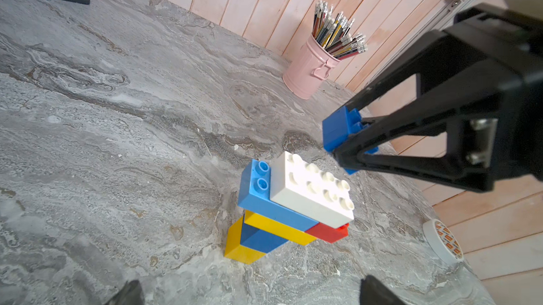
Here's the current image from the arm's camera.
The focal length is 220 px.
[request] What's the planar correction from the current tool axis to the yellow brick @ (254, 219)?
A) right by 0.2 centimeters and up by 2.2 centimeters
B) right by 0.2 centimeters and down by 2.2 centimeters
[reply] B
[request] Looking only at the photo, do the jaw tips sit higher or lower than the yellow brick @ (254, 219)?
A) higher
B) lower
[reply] B
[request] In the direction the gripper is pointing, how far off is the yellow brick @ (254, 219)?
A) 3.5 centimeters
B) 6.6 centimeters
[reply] B
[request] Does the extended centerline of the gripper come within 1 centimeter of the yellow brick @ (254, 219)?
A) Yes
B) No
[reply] B
